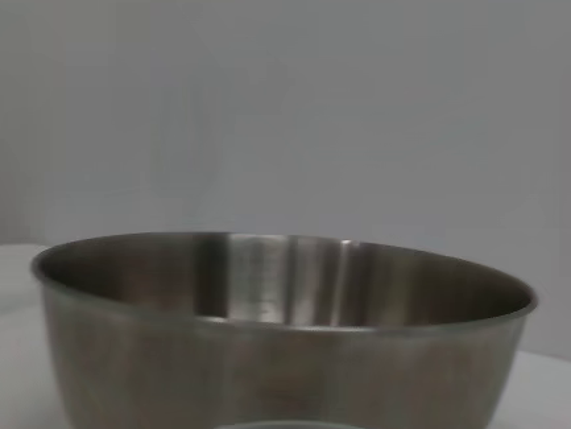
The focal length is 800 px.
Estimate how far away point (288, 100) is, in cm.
70.9
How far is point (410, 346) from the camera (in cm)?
30.3
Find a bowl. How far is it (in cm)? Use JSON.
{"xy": [185, 334], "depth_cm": 29.3}
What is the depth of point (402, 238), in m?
0.657
